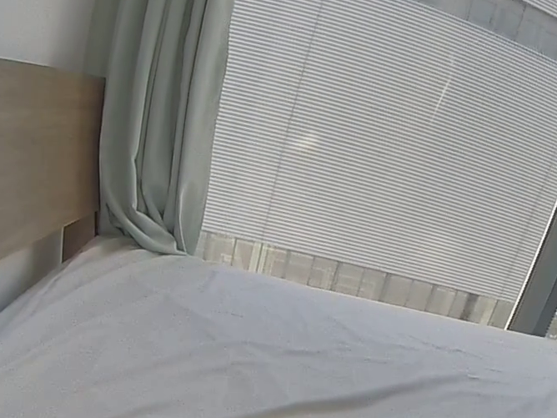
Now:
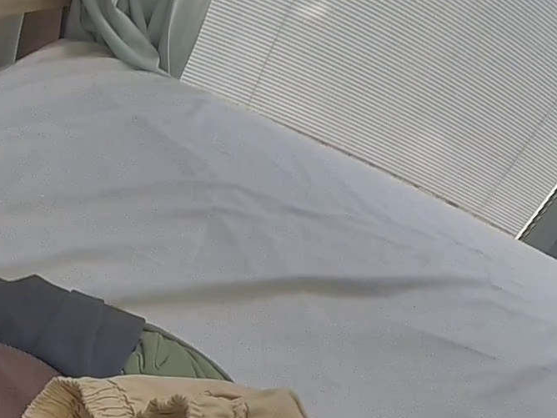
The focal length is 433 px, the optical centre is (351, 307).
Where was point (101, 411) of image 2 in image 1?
out of view
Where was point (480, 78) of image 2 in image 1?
[437, 201]
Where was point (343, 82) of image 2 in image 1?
[325, 231]
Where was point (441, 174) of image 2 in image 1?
[424, 288]
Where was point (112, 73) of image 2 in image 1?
[142, 263]
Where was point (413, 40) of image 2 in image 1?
[374, 186]
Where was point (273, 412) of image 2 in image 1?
out of view
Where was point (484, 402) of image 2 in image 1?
out of view
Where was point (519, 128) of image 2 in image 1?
[482, 233]
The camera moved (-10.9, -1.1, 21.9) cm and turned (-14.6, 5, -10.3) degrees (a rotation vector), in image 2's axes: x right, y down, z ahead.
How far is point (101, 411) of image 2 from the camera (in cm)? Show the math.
Match in image 1: out of view, so can't triangulate
Depth by eye ≈ 22.4 cm
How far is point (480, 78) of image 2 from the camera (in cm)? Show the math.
Match in image 1: (437, 201)
Lens distortion: too large to triangulate
Depth by eye ≈ 117.9 cm
